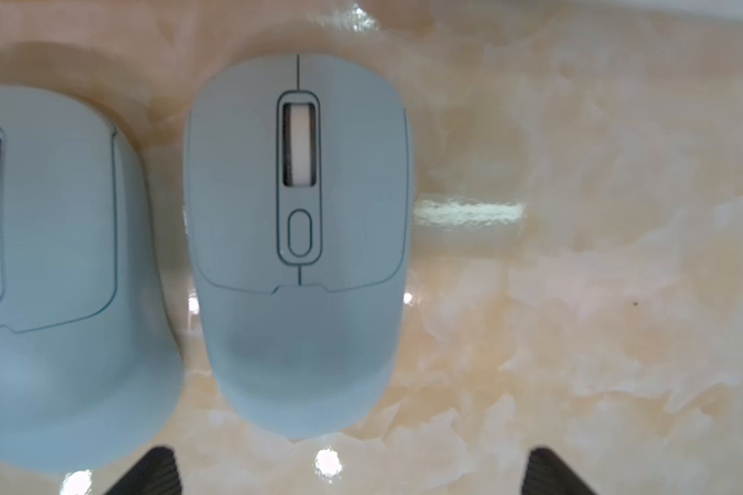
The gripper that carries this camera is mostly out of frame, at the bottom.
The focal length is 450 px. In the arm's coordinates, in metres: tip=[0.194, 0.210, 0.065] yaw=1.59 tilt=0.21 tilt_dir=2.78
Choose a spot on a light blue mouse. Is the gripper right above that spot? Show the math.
Light blue mouse: at (296, 158)
Where the gripper would land: (349, 407)
Gap right in the image ≈ -0.012 m
Gap up in the image ≈ 0.061 m
Image right, in the arm's axes = (cos(yaw), sin(yaw)) = (cos(1.59), sin(1.59)) = (-0.019, 1.000)
Image up, in the arm's axes = (-sin(yaw), cos(yaw)) = (-1.000, -0.019)
Move = gap right × image right + gap up × image up = -0.012 × (-0.019, 1.000) + 0.061 × (-1.000, -0.019) = (-0.061, -0.013) m
Target = tip + move = (0.194, 0.210) + (-0.061, -0.013) = (0.133, 0.197) m
Length of the move = √((-0.061)² + (-0.013)²) = 0.062 m
Lined up (within 0.02 m)? 0.062 ≥ 0.02, so no
